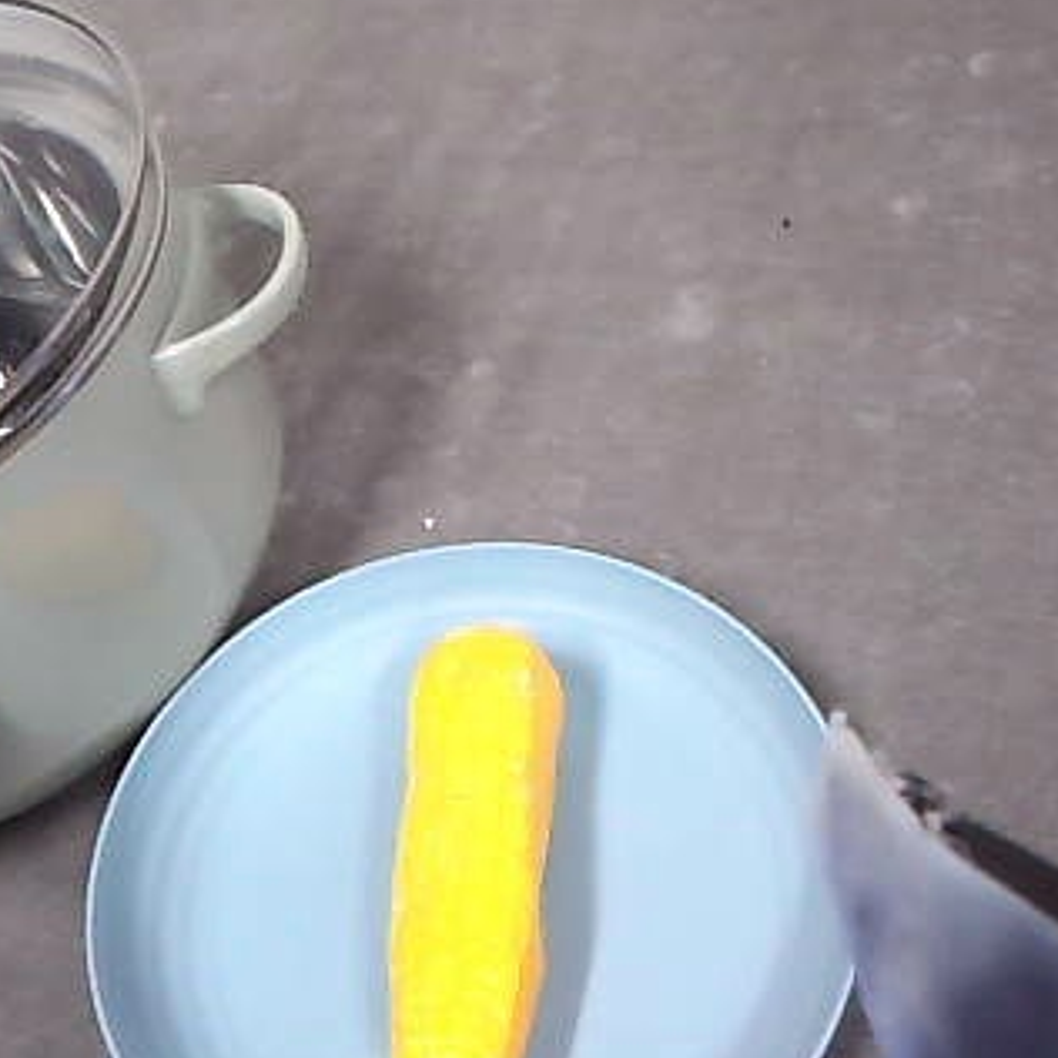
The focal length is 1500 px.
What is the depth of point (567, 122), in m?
0.616
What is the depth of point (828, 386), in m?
0.490
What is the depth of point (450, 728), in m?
0.394
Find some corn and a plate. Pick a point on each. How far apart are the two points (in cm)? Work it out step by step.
Corn: at (467, 952), depth ≈ 35.6 cm
Plate: at (236, 919), depth ≈ 41.2 cm
Gap in the image plane ≈ 5.8 cm
Depth gap = 41.2 − 35.6 = 5.6 cm
Distance = √(gap in the image plane² + depth gap²) = √(5.8² + 5.6²) = 8.1 cm
